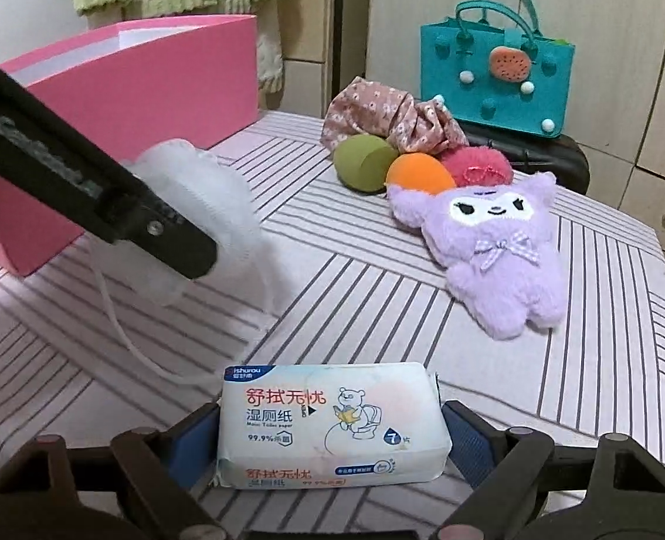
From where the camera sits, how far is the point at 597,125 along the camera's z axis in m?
0.83

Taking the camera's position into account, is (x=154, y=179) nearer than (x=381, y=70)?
Yes

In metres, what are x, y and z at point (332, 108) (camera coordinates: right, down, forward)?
(0.000, -0.118, 0.304)

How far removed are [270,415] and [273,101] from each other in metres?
1.28

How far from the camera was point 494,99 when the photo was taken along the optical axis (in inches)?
30.09

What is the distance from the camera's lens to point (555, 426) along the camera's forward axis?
157 millimetres

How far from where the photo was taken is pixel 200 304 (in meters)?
0.21

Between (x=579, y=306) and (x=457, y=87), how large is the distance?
685 millimetres

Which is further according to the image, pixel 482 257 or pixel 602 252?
pixel 602 252

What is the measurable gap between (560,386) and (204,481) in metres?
0.16

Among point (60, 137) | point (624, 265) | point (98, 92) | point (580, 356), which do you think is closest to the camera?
point (60, 137)

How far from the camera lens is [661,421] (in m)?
0.16

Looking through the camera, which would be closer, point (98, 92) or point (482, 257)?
point (482, 257)

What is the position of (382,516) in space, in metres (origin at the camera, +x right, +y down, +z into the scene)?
(0.017, 0.082, 0.128)

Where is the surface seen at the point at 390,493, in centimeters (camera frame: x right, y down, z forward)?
(2.0, 7.6, 13.5)

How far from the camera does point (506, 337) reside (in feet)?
0.64

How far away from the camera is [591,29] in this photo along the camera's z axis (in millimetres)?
715

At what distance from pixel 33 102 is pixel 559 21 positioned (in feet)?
3.30

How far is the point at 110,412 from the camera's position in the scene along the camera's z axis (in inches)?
6.05

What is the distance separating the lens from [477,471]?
0.362 ft

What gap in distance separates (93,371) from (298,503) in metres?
0.11

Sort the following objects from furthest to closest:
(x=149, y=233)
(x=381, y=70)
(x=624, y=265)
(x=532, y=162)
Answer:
(x=381, y=70) > (x=532, y=162) > (x=624, y=265) > (x=149, y=233)

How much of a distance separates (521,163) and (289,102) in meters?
0.78
